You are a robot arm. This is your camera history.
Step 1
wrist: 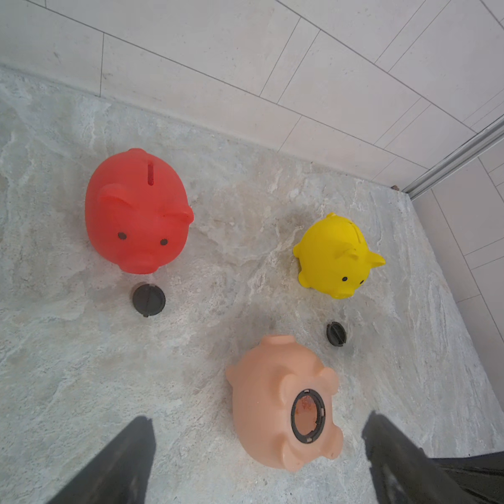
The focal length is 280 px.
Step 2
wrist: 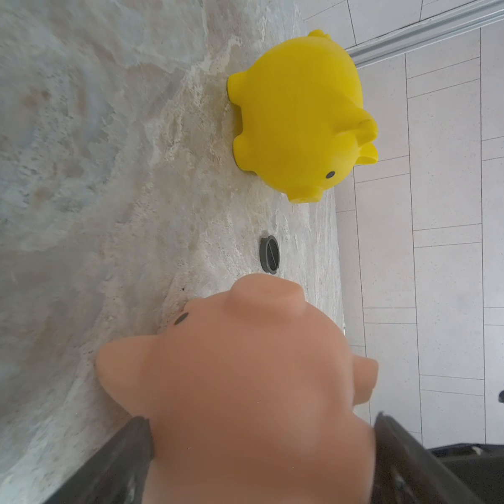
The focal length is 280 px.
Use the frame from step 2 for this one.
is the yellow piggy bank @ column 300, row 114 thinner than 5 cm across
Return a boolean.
False
